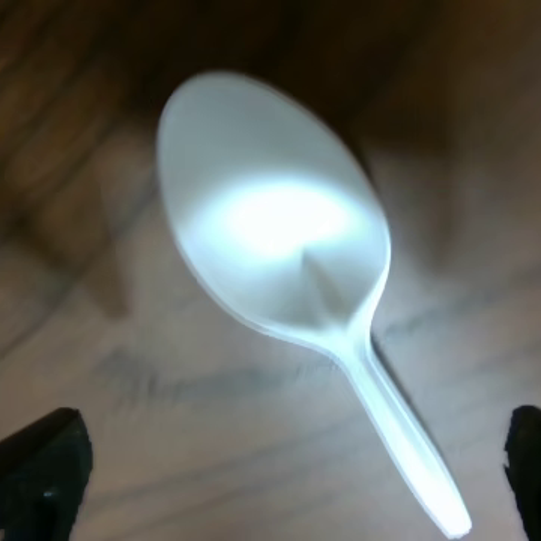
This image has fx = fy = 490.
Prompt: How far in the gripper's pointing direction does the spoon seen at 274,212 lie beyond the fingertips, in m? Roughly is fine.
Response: It's 0.02 metres.

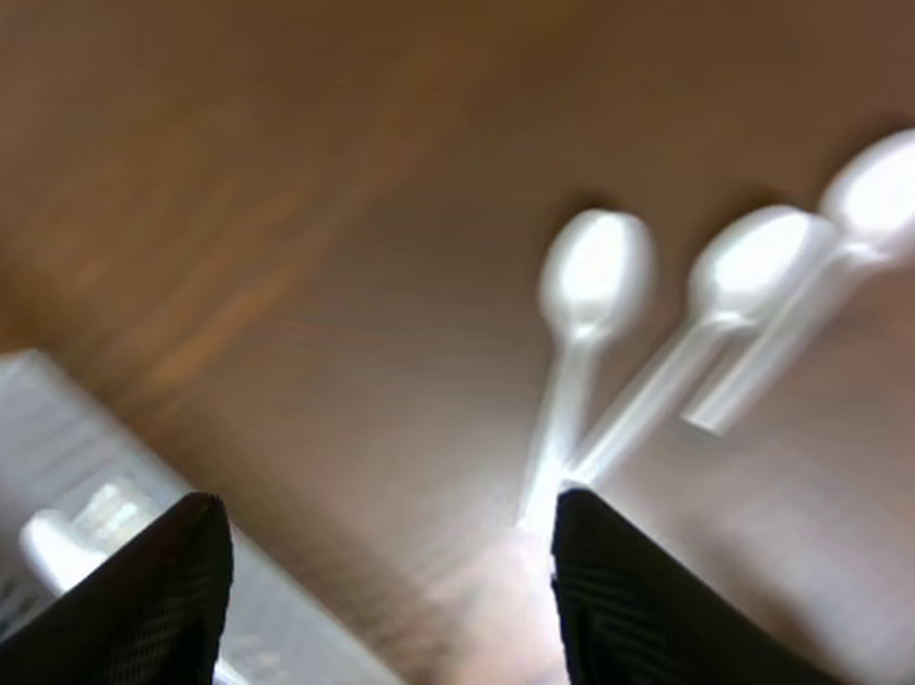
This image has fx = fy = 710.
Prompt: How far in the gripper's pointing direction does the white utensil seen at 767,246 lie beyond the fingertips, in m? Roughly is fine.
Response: It's 0.24 metres.

